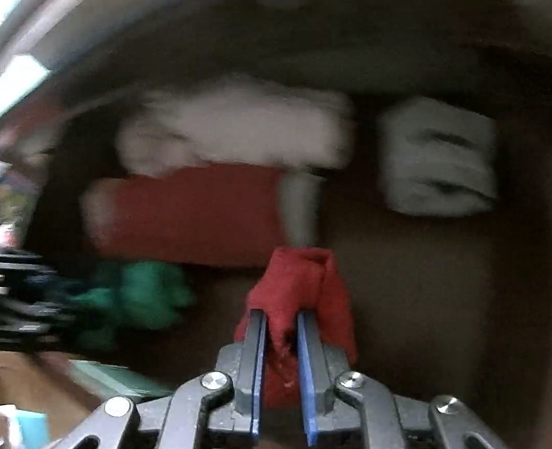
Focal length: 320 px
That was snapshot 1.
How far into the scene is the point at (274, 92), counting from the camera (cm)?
22.6
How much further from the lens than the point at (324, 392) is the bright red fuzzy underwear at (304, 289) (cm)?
5.2
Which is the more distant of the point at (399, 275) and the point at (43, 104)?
point at (43, 104)
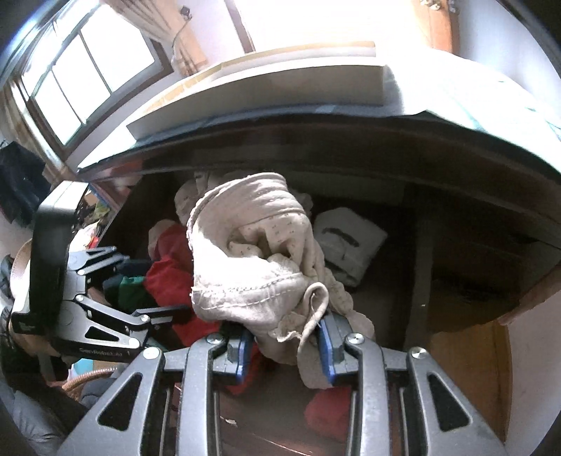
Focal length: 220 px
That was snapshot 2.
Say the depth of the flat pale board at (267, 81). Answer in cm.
12.8
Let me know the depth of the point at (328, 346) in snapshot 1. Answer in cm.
9.7
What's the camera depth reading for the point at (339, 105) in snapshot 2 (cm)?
12.2
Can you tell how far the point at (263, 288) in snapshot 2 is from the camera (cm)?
8.7
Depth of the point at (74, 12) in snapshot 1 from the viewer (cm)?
15.0
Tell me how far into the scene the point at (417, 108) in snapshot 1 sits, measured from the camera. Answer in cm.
20.1
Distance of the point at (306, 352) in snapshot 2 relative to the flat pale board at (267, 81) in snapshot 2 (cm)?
17.7
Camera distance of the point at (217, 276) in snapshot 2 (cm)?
9.0
